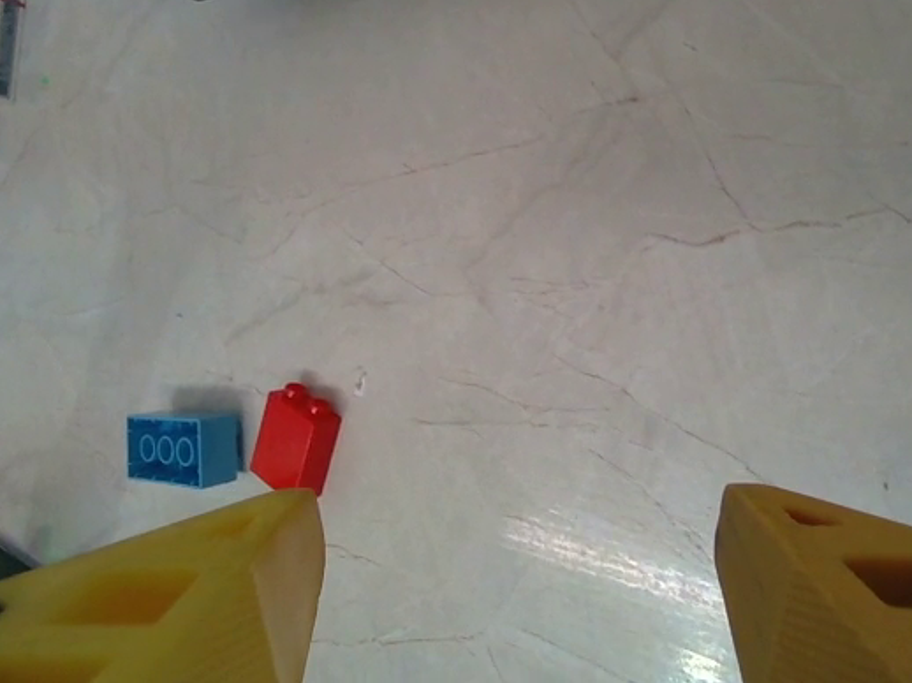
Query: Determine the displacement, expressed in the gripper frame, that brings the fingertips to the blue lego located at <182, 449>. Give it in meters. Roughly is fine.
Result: left by 0.16 m, down by 0.15 m, forward by 0.18 m
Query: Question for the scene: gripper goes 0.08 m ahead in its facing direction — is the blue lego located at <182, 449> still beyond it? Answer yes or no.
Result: yes
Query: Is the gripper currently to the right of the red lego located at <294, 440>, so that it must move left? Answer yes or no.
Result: yes
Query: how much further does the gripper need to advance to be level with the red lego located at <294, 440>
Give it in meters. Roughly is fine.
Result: 0.16 m
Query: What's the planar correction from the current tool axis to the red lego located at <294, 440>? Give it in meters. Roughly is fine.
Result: left by 0.09 m, down by 0.12 m
